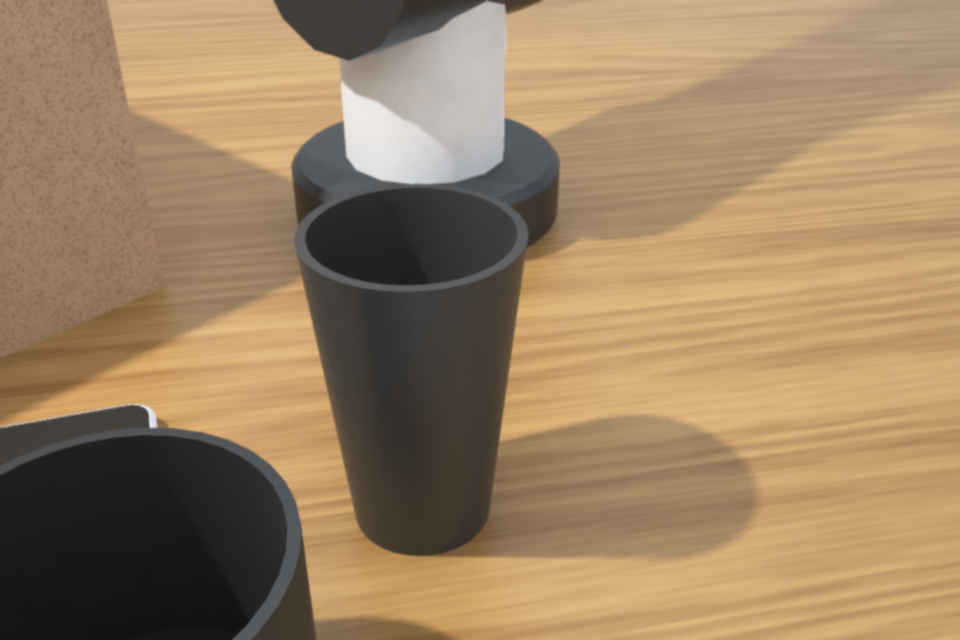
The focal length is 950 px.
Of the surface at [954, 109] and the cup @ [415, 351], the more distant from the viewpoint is the surface at [954, 109].
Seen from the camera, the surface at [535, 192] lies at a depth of 46.1 centimetres.
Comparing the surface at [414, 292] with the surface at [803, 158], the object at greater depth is the surface at [803, 158].
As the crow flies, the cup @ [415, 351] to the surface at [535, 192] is 22.5 centimetres.
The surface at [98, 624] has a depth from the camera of 26.3 centimetres.
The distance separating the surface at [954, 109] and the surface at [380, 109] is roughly 42.6 centimetres.
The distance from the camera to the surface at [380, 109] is 44.4 centimetres.
